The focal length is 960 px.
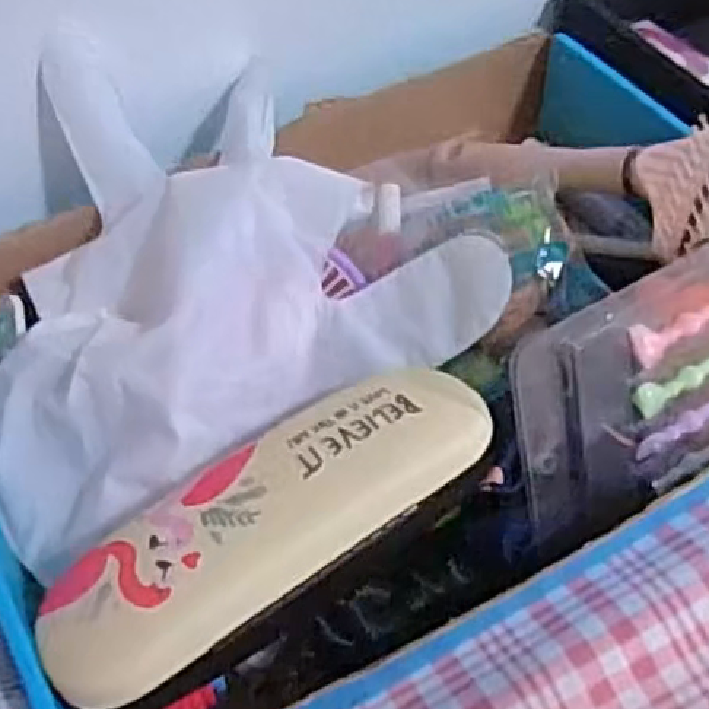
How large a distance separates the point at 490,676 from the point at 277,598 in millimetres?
92

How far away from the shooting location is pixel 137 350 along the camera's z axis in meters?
0.333

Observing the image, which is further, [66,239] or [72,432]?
[66,239]

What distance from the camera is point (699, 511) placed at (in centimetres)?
36.7

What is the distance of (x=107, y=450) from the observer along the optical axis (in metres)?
0.336

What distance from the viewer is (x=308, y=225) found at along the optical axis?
14.02 inches

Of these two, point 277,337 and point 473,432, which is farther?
point 277,337

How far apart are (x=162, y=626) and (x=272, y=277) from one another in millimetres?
133

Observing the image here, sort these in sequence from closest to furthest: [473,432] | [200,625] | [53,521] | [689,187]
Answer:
1. [200,625]
2. [473,432]
3. [53,521]
4. [689,187]

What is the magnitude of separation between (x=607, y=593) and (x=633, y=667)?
27 millimetres

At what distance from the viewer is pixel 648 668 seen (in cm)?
32.8

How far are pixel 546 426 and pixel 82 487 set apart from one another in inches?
6.39

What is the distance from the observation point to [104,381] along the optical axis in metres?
0.335

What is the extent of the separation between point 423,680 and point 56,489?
0.146 meters

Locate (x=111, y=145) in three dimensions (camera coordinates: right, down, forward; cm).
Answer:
(-9.8, -8.4, 38.8)

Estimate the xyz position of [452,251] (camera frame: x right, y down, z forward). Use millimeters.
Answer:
(35, -36, 345)

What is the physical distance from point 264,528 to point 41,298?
156 millimetres

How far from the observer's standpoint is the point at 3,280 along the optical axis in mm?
394

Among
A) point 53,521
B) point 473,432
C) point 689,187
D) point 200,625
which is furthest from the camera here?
point 689,187

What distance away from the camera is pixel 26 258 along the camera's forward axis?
396mm

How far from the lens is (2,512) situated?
343 mm

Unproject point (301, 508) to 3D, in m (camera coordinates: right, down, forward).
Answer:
(-0.016, 0.046, 0.288)

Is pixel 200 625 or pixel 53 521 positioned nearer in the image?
pixel 200 625
